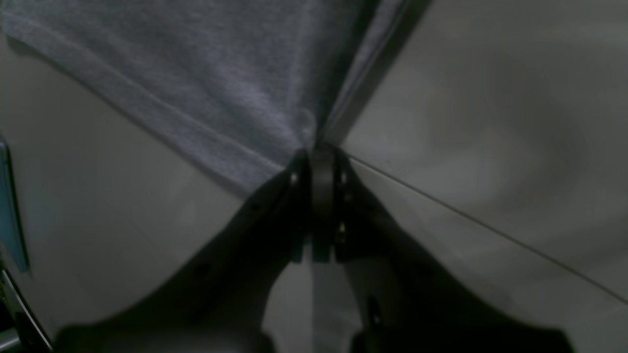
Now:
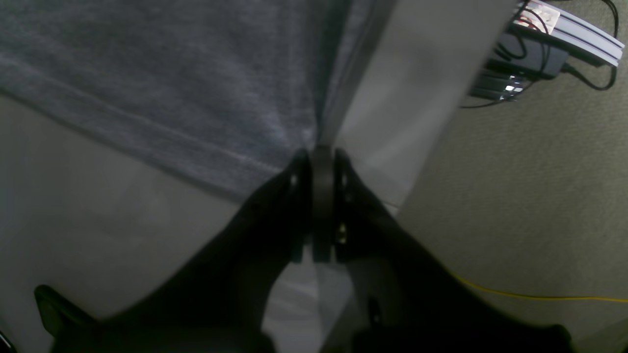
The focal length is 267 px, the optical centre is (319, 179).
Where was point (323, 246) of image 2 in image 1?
on the gripper
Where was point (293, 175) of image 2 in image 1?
on the gripper
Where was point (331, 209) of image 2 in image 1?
on the gripper
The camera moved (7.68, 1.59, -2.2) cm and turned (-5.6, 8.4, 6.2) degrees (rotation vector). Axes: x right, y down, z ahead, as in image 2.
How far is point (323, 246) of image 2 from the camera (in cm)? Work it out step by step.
Same point in image 1: it moves with the camera, so can't triangulate
Depth by eye ≈ 10.1 cm
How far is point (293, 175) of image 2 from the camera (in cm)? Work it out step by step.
Same point in image 1: it moves with the camera, so can't triangulate
Depth by eye ≈ 9.4 cm
